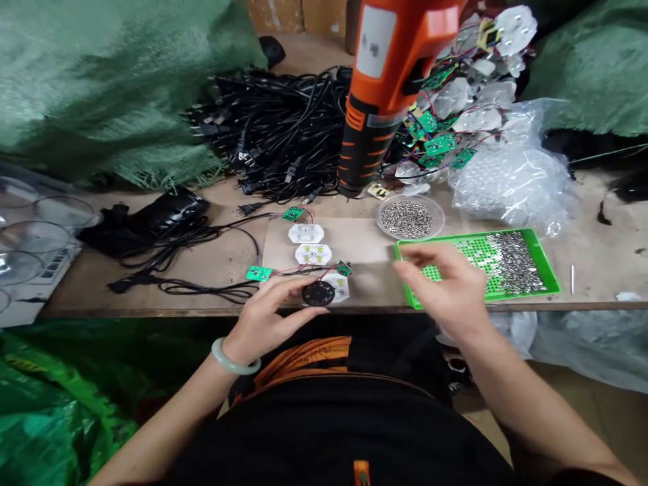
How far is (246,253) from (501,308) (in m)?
0.46

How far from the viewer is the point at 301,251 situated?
1.186 ft

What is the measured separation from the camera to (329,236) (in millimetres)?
403

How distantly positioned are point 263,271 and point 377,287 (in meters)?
0.20

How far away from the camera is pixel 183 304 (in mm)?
388

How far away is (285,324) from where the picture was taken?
10.42 inches

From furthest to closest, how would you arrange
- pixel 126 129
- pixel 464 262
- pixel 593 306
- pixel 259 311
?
pixel 593 306 → pixel 126 129 → pixel 259 311 → pixel 464 262

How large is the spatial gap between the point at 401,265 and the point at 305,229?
20.1cm

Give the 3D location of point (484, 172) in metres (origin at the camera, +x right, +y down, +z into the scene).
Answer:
(0.251, -0.146, 0.318)

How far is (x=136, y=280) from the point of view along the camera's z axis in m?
0.39

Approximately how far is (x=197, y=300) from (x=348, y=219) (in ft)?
1.07

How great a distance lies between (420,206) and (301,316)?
1.021 feet

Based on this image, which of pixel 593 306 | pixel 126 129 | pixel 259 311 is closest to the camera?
pixel 259 311

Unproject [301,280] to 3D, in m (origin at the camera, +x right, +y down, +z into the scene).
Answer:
(-0.029, 0.066, 0.287)

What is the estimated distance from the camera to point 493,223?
1.289 feet

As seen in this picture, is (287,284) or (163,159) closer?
(287,284)

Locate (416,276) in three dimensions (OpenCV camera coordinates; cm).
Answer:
(9.5, 4.6, 21.2)

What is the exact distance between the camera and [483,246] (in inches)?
14.56

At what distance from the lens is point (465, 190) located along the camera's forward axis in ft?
1.12

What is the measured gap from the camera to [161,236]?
0.38 metres

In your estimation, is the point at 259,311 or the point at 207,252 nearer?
the point at 259,311

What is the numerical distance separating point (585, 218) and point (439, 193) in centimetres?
29.7

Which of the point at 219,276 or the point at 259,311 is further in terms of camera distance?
the point at 219,276
